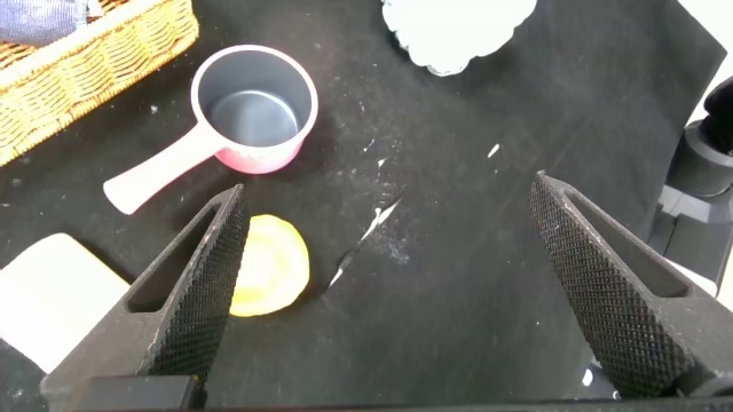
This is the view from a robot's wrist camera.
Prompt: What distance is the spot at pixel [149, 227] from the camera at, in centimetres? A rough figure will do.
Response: about 27cm

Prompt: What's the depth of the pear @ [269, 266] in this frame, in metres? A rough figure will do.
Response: about 0.24m

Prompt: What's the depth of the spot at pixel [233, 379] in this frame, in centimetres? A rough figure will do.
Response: about 26cm

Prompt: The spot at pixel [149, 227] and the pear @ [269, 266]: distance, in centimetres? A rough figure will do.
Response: about 10cm

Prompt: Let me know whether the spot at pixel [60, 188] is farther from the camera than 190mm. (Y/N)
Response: Y

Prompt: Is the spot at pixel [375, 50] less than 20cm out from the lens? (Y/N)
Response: N

